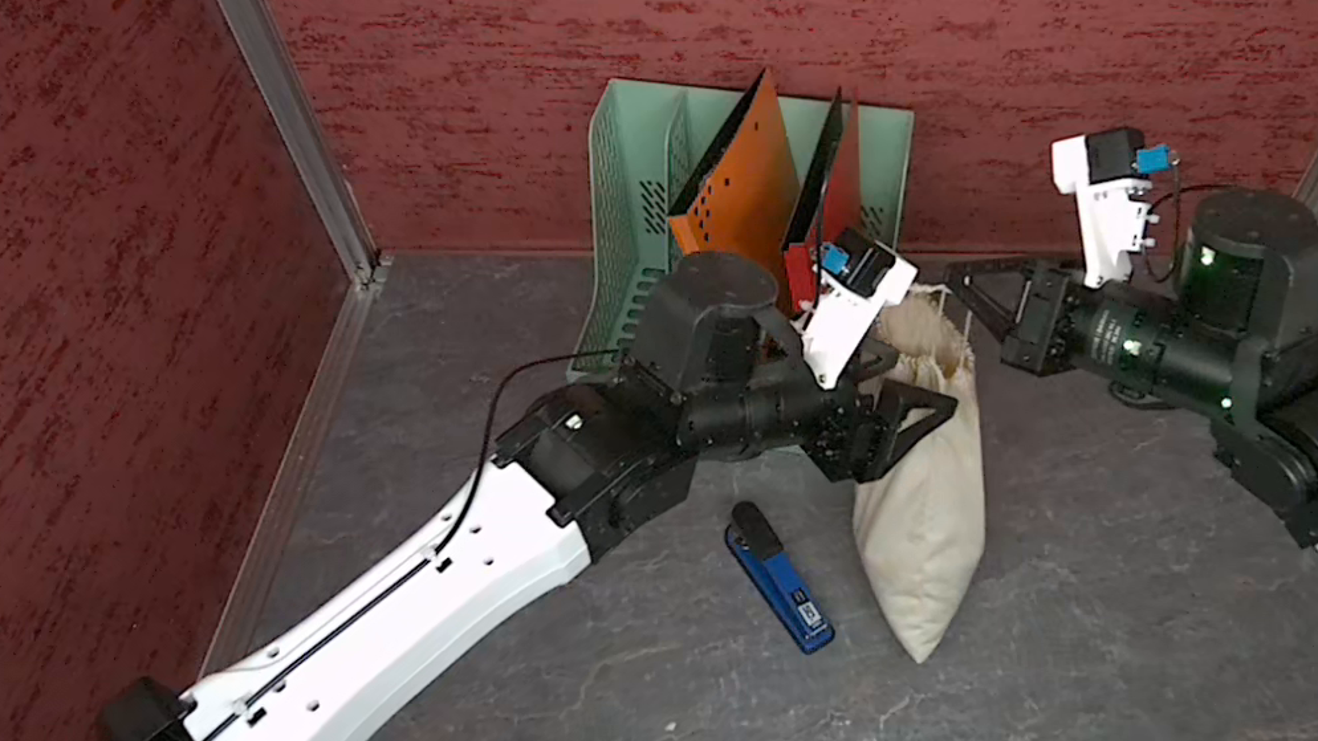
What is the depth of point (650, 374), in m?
0.517
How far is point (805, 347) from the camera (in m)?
0.613
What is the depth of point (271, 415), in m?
1.073
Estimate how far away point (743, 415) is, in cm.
56.0
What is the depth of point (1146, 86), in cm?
107.1
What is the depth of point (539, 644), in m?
0.912
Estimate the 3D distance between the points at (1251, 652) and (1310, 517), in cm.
52.3
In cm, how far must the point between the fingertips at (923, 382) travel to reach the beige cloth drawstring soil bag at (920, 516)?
18.4
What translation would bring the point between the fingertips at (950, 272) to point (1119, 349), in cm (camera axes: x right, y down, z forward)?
7.9, 5.1, -9.6
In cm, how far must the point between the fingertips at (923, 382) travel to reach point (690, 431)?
19.6
